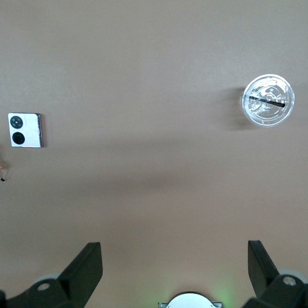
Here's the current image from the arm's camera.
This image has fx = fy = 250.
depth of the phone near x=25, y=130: 61.0 cm.
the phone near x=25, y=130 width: 8.0 cm.
